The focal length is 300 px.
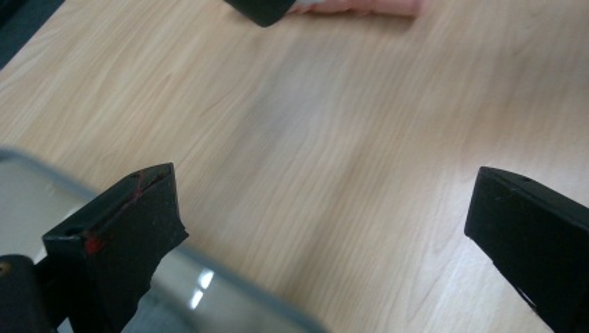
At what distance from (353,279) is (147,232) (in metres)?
0.175

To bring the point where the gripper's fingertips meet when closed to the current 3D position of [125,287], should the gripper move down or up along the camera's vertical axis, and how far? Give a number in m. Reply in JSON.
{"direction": "down", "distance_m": 0.019}

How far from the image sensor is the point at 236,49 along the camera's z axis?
300mm

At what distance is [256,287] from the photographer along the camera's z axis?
222 mm

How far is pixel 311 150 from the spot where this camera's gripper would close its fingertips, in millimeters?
141

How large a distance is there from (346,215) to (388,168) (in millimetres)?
51

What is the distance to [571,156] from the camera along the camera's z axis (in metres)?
0.224

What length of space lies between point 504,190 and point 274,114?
0.701 ft

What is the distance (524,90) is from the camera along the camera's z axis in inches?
9.68

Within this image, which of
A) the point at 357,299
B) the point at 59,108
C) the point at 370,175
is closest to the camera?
the point at 357,299

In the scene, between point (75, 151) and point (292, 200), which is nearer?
point (292, 200)

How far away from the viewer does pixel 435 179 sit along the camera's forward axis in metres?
0.232

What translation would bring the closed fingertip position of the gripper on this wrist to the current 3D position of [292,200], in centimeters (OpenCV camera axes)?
(-1.1, 1.9, 12.7)

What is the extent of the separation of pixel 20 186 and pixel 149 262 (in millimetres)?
211

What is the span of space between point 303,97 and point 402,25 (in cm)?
11.8

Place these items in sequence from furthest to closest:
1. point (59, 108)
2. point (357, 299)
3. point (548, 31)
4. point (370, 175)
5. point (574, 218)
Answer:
point (59, 108), point (548, 31), point (370, 175), point (357, 299), point (574, 218)

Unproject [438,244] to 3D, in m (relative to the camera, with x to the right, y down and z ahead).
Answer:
(0.103, 0.056, 0.216)

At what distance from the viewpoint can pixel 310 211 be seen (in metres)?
0.236

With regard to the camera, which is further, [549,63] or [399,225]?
[549,63]

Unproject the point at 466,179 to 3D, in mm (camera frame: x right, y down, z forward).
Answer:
(131, 10, 229)

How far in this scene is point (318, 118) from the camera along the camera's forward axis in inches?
10.32

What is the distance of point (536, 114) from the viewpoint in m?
0.238

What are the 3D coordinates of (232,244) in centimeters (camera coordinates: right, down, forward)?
(-4.8, 6.1, 23.5)

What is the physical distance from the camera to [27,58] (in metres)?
0.335

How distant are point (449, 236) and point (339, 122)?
122 mm

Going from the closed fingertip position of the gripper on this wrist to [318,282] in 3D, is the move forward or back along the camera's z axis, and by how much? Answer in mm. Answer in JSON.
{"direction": "forward", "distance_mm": 104}

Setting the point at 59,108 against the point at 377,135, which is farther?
the point at 59,108
